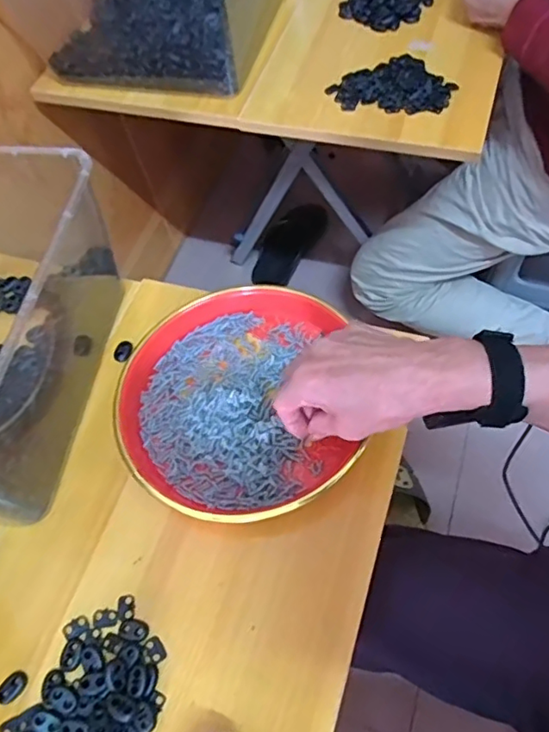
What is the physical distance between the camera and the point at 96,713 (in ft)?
1.291

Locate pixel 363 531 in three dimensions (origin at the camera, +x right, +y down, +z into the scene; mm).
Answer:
(73, 135, 451)

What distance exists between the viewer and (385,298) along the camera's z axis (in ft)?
3.171

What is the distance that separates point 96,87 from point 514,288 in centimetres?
70.5

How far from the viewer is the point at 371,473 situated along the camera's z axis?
1.562 feet

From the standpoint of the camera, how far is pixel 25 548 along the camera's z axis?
1.612 ft

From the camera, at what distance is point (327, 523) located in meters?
0.461

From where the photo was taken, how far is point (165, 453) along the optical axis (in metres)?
0.491

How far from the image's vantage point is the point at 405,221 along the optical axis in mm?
883

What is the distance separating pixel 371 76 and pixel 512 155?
0.716 feet

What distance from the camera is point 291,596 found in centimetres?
42.8

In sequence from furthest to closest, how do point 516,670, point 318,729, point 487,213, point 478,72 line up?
point 487,213, point 478,72, point 516,670, point 318,729

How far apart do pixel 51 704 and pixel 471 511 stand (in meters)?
0.688

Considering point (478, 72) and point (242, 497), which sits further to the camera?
point (478, 72)

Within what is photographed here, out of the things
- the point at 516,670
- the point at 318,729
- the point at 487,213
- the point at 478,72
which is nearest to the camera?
the point at 318,729

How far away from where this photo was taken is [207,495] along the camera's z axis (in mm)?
466

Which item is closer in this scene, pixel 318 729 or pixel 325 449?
pixel 318 729

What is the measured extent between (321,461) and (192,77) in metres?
0.524

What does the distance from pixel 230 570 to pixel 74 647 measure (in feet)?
0.401

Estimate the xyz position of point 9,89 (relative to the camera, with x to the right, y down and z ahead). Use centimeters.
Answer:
(-33.4, -35.2, 78.7)

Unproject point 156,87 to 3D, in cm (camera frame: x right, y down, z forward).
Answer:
(-14.4, -34.8, 75.2)

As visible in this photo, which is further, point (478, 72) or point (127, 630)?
point (478, 72)

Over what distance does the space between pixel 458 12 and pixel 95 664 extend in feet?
2.698
